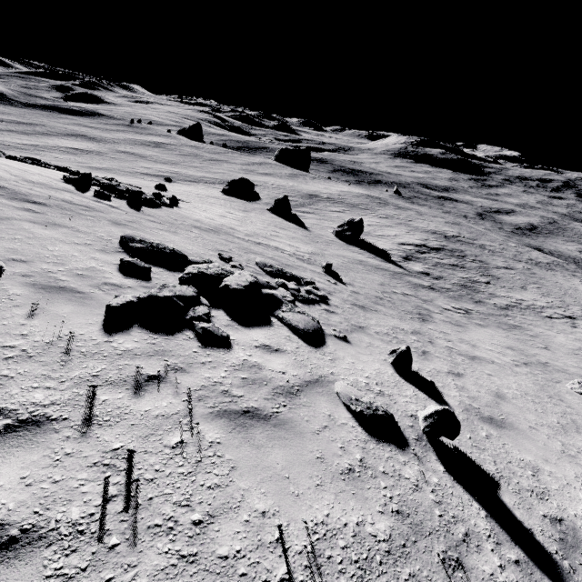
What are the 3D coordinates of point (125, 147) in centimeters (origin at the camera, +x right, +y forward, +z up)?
(-3711, 6506, 3202)

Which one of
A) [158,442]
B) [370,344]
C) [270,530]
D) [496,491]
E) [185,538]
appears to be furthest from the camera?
[370,344]

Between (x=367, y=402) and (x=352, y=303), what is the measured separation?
6901 mm

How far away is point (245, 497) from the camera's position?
2967 mm

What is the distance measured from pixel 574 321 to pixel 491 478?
22864mm

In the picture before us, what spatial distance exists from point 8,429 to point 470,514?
553cm

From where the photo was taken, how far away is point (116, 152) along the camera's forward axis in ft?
189

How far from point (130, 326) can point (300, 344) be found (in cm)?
347

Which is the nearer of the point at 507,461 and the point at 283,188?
the point at 507,461

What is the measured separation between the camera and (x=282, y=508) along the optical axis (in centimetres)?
301

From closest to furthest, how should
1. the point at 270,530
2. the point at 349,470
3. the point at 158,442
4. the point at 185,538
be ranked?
1. the point at 185,538
2. the point at 270,530
3. the point at 158,442
4. the point at 349,470

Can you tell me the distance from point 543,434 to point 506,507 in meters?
3.76

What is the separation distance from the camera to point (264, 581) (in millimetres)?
2414

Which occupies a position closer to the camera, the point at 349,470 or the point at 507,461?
the point at 349,470

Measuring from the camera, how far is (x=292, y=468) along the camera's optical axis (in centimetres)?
348

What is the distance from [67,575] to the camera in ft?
6.70

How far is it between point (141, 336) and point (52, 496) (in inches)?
102

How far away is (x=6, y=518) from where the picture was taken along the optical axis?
7.25 ft

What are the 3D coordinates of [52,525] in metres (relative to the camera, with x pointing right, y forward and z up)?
(-1.85, 2.26, -1.82)

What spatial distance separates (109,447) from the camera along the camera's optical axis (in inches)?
116

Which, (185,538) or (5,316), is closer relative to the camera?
(185,538)

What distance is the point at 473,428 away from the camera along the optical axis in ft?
19.7

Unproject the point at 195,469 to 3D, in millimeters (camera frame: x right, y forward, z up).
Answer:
(-1003, 3043, -1869)
